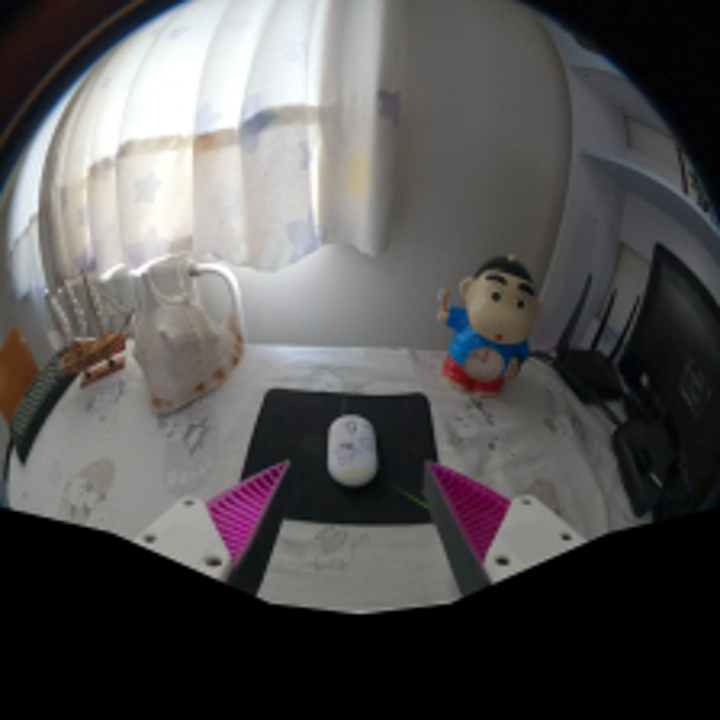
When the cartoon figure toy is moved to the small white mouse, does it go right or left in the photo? Left.
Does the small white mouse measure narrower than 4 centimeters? No.
